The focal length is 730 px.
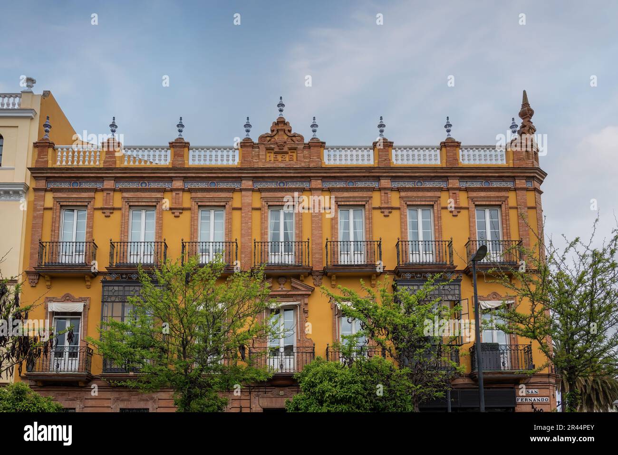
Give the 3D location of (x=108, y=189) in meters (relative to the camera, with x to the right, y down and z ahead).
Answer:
(-7.65, -1.43, 27.91)

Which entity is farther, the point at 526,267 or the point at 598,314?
the point at 526,267

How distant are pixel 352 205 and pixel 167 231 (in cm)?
707

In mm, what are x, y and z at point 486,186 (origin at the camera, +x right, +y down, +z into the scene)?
(6848, -1577, 28188)

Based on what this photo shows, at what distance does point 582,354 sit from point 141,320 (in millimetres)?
12761

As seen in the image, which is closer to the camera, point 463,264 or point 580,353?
point 580,353

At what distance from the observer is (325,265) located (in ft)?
88.3

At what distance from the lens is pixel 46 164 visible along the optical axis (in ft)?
92.2

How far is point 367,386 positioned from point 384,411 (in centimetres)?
85

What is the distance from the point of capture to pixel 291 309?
88.2ft

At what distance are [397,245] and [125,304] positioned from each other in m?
10.2

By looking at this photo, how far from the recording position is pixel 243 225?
90.3 ft

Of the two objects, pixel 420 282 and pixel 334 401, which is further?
pixel 420 282

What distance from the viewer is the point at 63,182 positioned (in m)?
28.0

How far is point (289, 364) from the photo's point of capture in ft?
84.9

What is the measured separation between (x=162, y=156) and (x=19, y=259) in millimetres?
6558

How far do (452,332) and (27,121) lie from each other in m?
18.0

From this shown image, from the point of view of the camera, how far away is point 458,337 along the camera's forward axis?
79.0ft

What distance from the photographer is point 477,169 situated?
1107 inches

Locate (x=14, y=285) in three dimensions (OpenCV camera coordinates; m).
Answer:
(-10.57, 2.08, 26.27)

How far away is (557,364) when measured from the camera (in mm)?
19797
